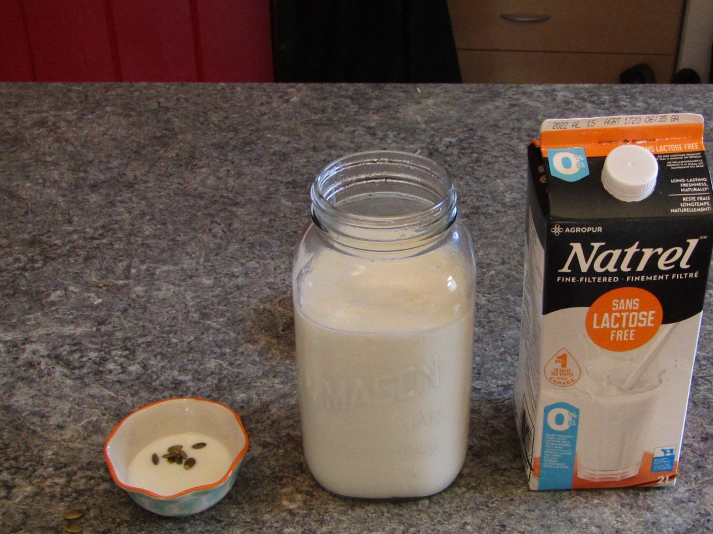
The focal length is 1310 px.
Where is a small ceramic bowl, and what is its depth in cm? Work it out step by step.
Pixel: (198, 444)
Endpoints: (107, 467), (247, 441)
Apparent span = sqrt((247 - 107)^2 + (467 - 441)^2) = 142 px
Real span ≈ 9.0 cm
Depth = focal length * real span / apparent span = 1310 * 9.0 / 142 = 83.0 cm
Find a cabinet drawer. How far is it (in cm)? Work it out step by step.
Pixel: (554, 67)
Endpoints: (461, 67), (673, 67)
Apparent span = 673 - 461 = 212 px
Real span ≈ 38.4 cm
Depth = focal length * real span / apparent span = 1310 * 38.4 / 212 = 237.3 cm
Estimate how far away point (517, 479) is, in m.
0.83
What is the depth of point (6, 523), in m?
0.80
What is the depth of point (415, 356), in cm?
75.7
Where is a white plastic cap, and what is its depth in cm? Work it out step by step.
Pixel: (630, 172)
Endpoints: (626, 201), (633, 145)
Apparent span = sqrt((633 - 626)^2 + (201 - 145)^2) = 56 px
Real span ≈ 3.1 cm
Depth = focal length * real span / apparent span = 1310 * 3.1 / 56 = 72.5 cm
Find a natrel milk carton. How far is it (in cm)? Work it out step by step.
Pixel: (611, 297)
Endpoints: (592, 487), (631, 116)
Apparent span = sqrt((631 - 592)^2 + (487 - 116)^2) = 373 px
Real span ≈ 21.5 cm
Depth = focal length * real span / apparent span = 1310 * 21.5 / 373 = 75.5 cm
